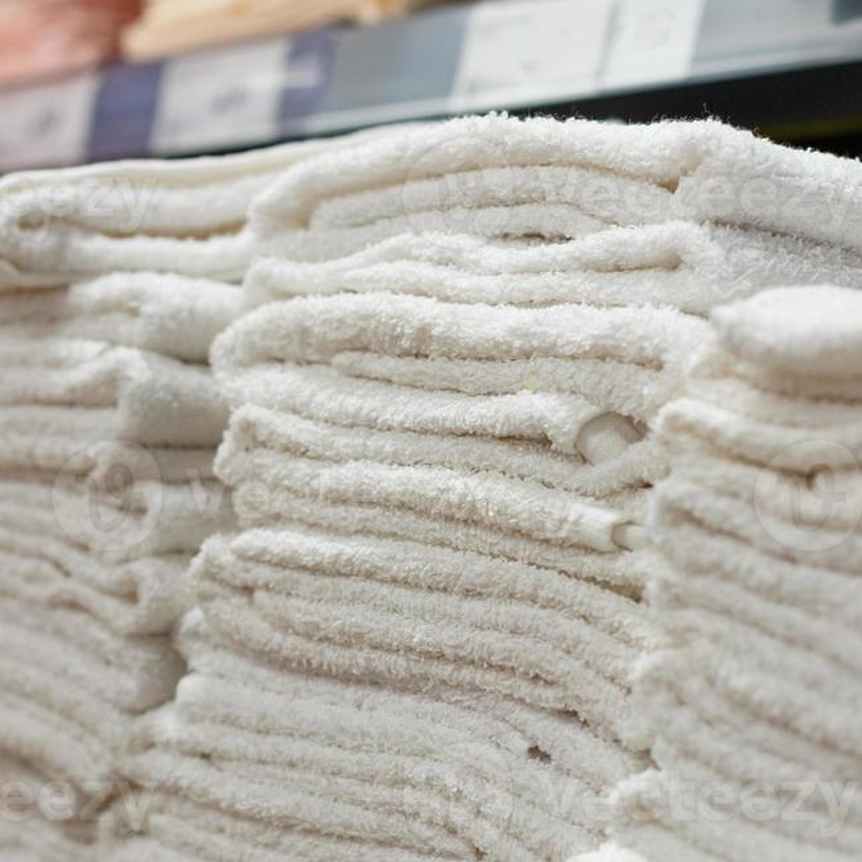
Input: Which is farther out, the spot at pixel 53,331 or the white towel at 764,209?
Output: The spot at pixel 53,331
Input: What is the depth value of the spot at pixel 52,320? (Unit: cm)
Output: Approximately 112.5 cm
Input: Could you tell me how far apart the white towel at 764,209 and the white label card at 532,48 really are? (Unit: cm)
Output: Approximately 29.6 cm
